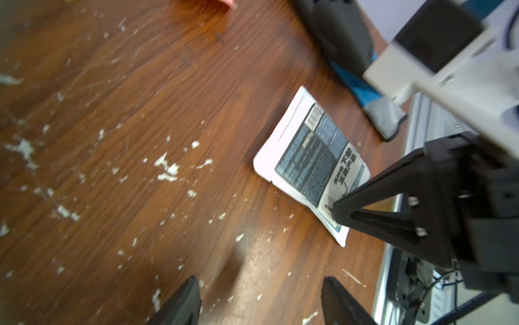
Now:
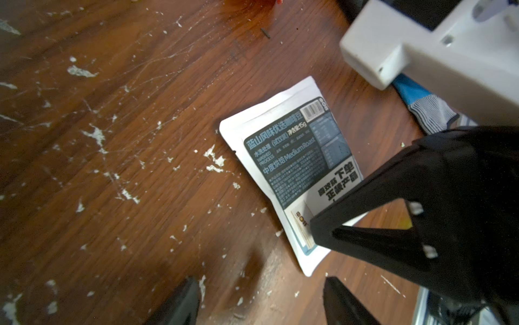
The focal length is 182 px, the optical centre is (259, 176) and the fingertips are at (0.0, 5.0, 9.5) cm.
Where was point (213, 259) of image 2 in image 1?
[168, 272]
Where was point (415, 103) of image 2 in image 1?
[369, 105]
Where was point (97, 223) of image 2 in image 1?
[27, 245]
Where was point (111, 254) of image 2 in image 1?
[45, 278]
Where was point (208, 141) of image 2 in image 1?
[159, 149]
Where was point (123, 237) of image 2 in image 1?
[60, 258]
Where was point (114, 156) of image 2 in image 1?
[46, 170]
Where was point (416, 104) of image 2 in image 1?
[369, 106]
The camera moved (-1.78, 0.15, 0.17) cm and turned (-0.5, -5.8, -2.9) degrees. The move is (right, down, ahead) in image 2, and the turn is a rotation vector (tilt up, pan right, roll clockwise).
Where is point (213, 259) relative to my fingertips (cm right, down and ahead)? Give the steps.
In image 1: (168, 272)
Lens distortion: small
Without the rotation = (168, 272) rotated by (0.5, 5.8, 2.9) degrees = (186, 262)
Parallax in x = 186 − 213 = -27 px
Pixels from centre = 186 − 259 = -73 px
Depth = (focal length × move right − pixels from centre × move ahead) ÷ parallax = (182 × (-1.78) − (-73) × 0.17) ÷ (-27) = (-323.96 − (-12.41)) ÷ (-27) = -311.55 ÷ (-27) = 11.5 cm
Right of the camera ≈ -2.9 cm
Down from the camera ≈ 5.0 cm
From the fingertips = (right, down, depth) − fingertips = (-2.9, 5.0, 11.5) − (0.0, 5.0, 9.5) = (-2.9, 0.0, 2.0) cm
Between the fingers? no
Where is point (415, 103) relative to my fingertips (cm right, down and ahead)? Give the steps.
In image 1: (369, 105)
Lens distortion: small
Without the rotation = (369, 105) rotated by (0.5, 5.8, 2.9) degrees = (400, 105)
Parallax in x = 400 − 415 = -15 px
Pixels from centre = 400 − 259 = 141 px
Depth = (focal length × move right − pixels from centre × move ahead) ÷ parallax = (182 × (-1.78) − 141 × 0.17) ÷ (-15) = (-323.96 − 23.97) ÷ (-15) = -347.93 ÷ (-15) = 23.2 cm
Right of the camera ≈ 19.9 cm
Down from the camera ≈ -8.7 cm
From the fingertips = (right, down, depth) − fingertips = (19.9, -8.7, 23.2) − (0.0, 5.0, 9.5) = (19.9, -13.7, 13.7) cm
Between the fingers? no
